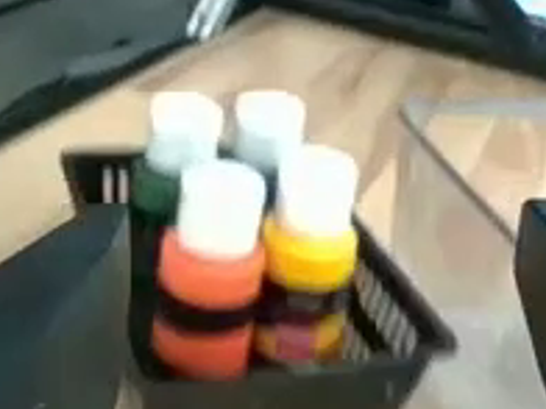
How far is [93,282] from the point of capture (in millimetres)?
89

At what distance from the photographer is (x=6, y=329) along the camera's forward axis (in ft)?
0.245

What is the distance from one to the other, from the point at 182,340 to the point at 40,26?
2.950 m

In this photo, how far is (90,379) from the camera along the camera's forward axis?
91 mm

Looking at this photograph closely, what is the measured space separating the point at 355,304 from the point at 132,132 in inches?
9.04

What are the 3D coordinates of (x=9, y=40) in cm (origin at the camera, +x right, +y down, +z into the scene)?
(-86.3, -54.0, 292.4)

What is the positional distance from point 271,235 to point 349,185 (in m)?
0.031

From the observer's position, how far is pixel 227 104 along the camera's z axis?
0.599m

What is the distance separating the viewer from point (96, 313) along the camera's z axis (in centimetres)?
9.1

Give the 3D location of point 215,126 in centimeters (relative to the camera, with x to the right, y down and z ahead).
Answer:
(-2.1, -2.9, 33.4)

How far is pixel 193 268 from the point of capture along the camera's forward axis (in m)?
0.290

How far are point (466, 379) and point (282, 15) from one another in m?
0.478

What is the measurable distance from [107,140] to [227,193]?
25.8 cm

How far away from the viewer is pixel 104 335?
0.315 feet

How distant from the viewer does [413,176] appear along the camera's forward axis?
0.543m

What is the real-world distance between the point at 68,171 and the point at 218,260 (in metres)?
0.116

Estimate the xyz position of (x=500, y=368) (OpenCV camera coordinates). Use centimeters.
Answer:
(9.5, 6.8, 39.3)

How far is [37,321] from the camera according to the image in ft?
0.251
